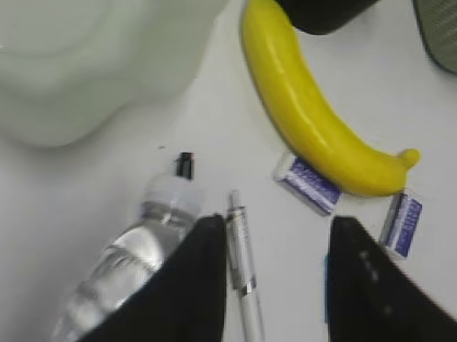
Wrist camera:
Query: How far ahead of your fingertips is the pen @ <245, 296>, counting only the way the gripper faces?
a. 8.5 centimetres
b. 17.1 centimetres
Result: b
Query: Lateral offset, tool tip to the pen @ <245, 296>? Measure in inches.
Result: Left: 0.7 inches.
